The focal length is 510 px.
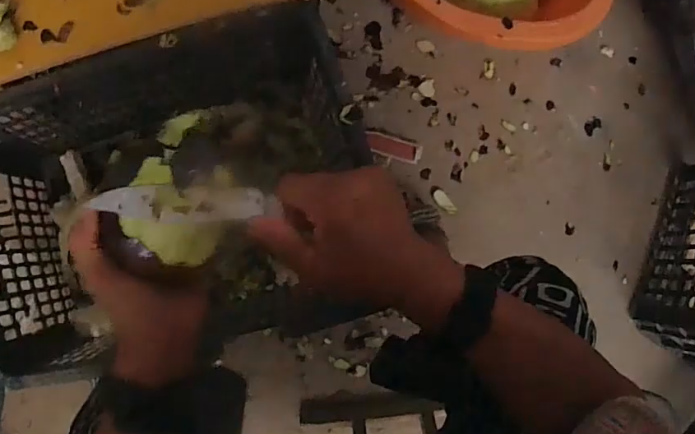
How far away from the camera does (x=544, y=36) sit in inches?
25.77

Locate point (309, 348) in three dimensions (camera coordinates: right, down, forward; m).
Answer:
(-0.055, 0.209, 0.785)

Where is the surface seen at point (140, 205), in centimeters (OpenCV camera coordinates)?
(-11.4, -0.5, 26.3)

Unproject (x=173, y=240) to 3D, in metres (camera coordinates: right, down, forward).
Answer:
(-0.099, 0.014, 0.277)

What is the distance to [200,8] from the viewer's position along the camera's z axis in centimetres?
50.4

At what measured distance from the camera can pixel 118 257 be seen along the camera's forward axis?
27.4 centimetres

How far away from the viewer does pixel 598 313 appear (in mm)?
860

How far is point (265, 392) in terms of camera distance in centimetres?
76.4

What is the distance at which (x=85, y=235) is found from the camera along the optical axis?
0.27 meters

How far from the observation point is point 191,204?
27.9cm

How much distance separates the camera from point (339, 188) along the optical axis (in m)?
0.31

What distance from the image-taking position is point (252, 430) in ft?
2.44
